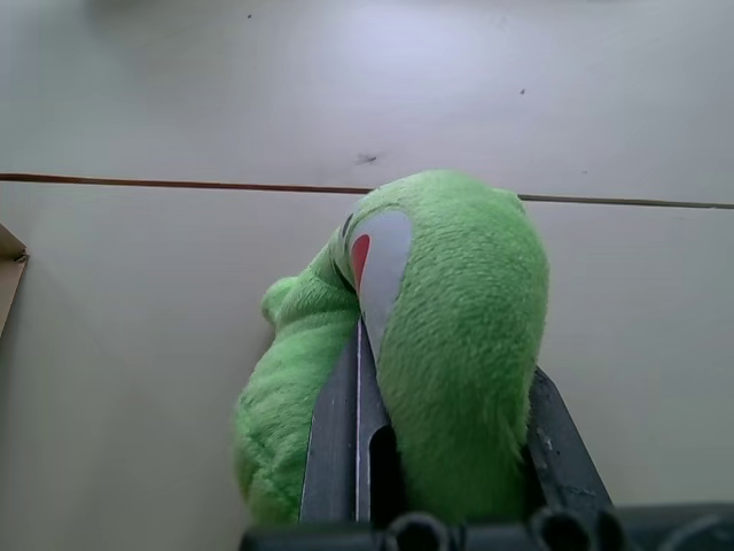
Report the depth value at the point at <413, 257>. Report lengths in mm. 68mm
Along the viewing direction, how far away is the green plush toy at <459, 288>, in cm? 6.2cm
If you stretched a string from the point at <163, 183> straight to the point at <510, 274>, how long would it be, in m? 0.151m
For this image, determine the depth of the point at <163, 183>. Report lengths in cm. 17.3cm
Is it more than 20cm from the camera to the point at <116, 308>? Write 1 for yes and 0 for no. 0
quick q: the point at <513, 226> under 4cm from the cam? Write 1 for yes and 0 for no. 0
